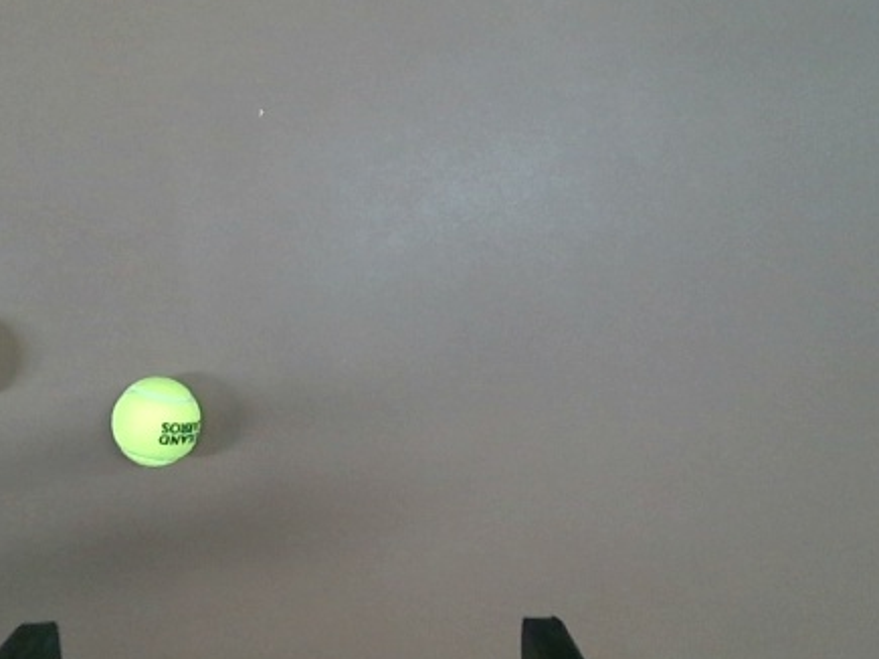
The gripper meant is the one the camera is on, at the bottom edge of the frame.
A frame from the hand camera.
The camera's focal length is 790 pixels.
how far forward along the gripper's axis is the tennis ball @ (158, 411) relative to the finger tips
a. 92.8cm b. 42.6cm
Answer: b
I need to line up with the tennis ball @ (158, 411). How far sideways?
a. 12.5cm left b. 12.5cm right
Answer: a
